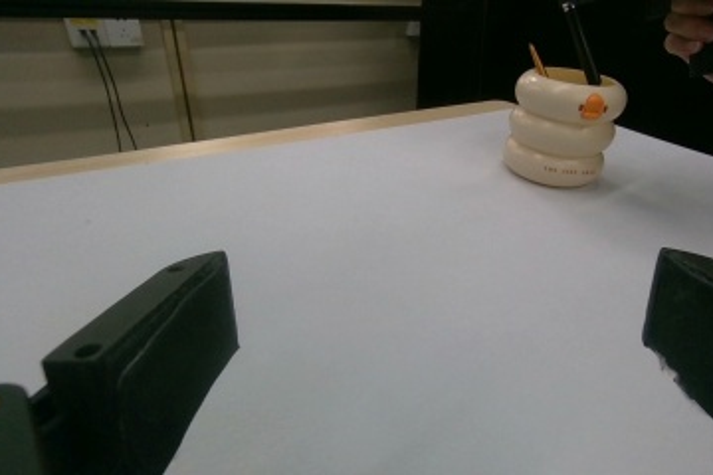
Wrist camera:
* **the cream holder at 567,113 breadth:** 10 centimeters
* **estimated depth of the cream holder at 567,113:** 38 centimeters
